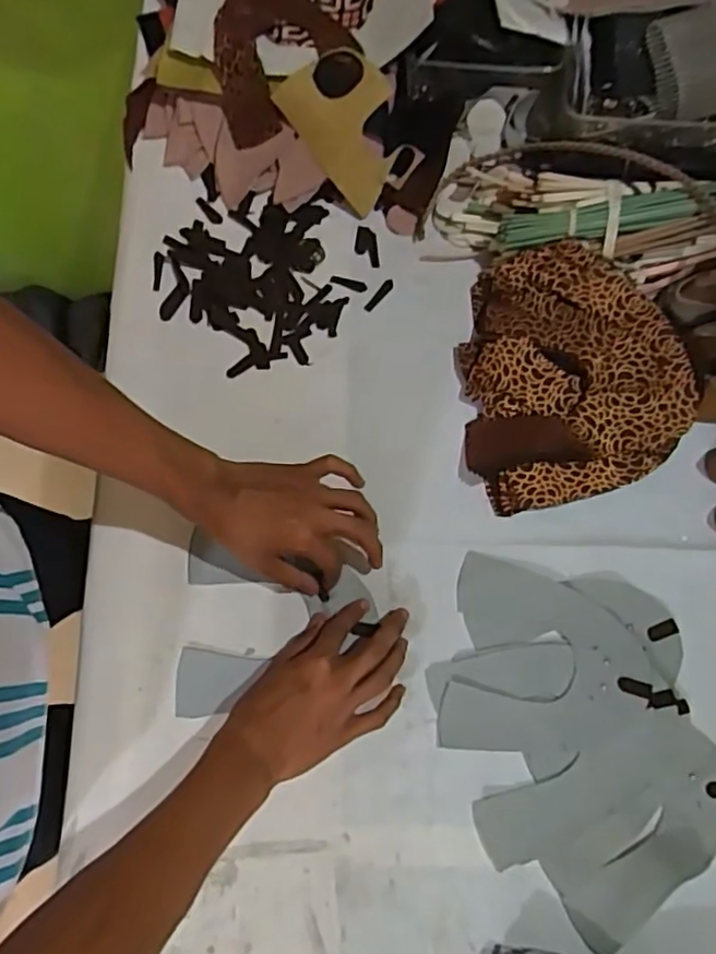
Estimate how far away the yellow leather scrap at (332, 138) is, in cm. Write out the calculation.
Edge pixels: (282, 81), (371, 211)
Physical span ≈ 15.1 cm
Apparent span = √((371 - 282)² + (211 - 81)²) = 158 px
Focal length ≈ 670 px
Distance from the camera = focal length × physical span / apparent span = 670 × 15.1 / 158 = 64.0 cm
